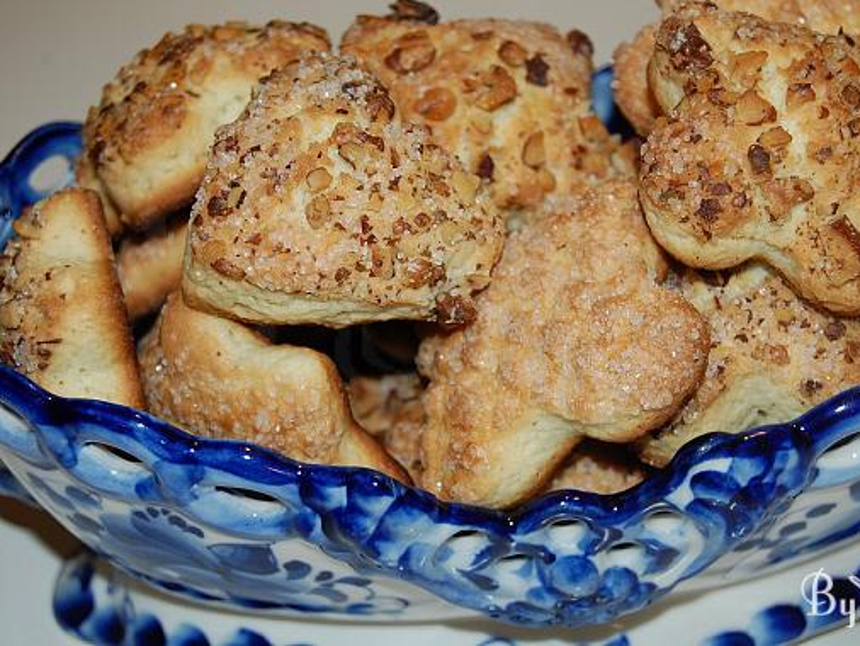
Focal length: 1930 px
The shortbread cookie @ (558, 351) — real length?
A: 4 centimetres B: 6 centimetres
B
Need depth of the shortbread cookie @ (558, 351) from the camera.
A: 79 centimetres B: 36 centimetres
B
